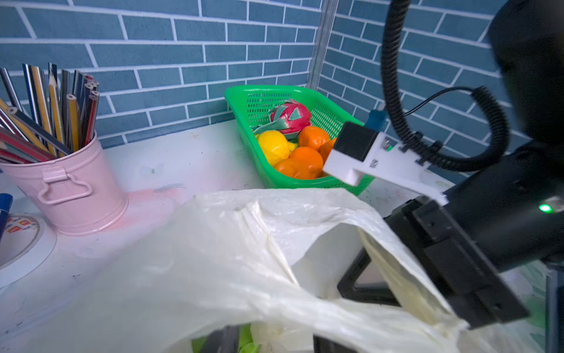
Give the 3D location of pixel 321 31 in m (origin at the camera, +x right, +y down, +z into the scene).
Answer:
(0.158, -0.506, 0.663)

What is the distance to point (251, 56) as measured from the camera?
56.2 cm

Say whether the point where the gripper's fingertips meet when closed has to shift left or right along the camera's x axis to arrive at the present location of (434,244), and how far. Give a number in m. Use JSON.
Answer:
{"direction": "right", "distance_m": 0.095}

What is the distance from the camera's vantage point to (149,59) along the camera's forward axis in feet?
1.374

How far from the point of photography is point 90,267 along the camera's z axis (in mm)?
257

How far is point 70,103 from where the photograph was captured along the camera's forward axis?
205 millimetres

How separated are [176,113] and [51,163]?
337 millimetres

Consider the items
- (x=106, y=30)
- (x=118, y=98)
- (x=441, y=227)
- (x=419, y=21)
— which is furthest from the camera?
(x=419, y=21)

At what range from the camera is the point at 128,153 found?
1.389ft

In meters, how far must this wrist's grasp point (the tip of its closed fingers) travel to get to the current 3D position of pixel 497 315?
0.113

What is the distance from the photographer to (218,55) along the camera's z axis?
19.79 inches

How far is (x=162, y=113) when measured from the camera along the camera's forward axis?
0.490 m

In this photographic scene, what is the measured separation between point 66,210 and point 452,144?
2.658ft

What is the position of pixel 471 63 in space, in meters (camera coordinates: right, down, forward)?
(0.454, -0.279, 0.456)

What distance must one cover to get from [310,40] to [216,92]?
38.0cm

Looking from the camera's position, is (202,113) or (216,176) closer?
(216,176)

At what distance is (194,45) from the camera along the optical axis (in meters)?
0.456

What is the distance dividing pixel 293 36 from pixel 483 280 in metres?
0.721

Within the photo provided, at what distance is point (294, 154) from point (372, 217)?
276mm

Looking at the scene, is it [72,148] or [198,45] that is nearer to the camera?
[72,148]

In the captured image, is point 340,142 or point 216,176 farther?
point 216,176

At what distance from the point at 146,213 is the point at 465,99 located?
0.740 m

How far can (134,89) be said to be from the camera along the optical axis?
429 millimetres

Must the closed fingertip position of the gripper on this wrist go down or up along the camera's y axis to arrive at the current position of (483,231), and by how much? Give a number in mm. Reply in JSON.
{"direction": "up", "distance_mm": 32}

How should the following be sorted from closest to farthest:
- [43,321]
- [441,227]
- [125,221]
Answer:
[441,227] < [43,321] < [125,221]

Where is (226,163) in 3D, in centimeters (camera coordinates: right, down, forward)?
(-10.7, -6.0, 44.2)

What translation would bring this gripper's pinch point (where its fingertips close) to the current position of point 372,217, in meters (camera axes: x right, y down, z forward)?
(0.065, -0.036, 0.036)
